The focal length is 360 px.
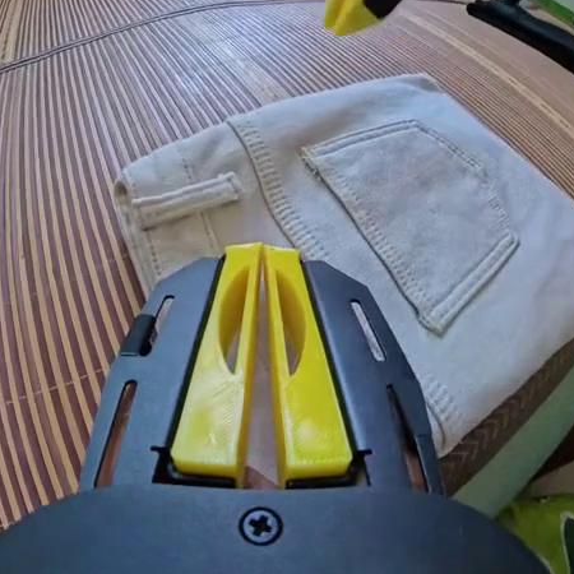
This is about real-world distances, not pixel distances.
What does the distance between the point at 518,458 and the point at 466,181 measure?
289 millimetres

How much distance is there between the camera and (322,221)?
0.951 ft

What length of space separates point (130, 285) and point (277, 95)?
13.40 inches

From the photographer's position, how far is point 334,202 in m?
0.301

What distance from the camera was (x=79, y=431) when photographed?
24.3cm

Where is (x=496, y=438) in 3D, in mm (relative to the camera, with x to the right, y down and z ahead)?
(202, 147, 301)

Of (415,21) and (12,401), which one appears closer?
(12,401)

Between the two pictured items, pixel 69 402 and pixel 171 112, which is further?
pixel 171 112

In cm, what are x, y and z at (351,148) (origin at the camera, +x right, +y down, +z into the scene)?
(6.3, -13.0, 32.5)

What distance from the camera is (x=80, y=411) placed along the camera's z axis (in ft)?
0.824

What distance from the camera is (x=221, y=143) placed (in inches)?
10.90

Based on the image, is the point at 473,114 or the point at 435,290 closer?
the point at 435,290

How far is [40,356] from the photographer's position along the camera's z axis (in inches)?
10.38

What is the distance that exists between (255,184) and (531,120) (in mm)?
604

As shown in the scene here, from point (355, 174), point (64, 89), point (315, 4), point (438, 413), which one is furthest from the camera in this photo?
point (315, 4)

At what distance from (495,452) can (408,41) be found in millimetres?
773

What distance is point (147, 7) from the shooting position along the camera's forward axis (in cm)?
64.2

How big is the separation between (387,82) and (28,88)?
58.0 centimetres

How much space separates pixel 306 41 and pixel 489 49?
1.686 feet

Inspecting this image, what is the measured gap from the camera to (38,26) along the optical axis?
0.597 metres

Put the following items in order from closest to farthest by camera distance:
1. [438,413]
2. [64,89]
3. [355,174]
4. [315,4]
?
[438,413]
[355,174]
[64,89]
[315,4]

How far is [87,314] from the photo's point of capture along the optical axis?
0.289 m

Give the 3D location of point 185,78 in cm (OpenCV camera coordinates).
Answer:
(-14.9, -31.3, 46.9)
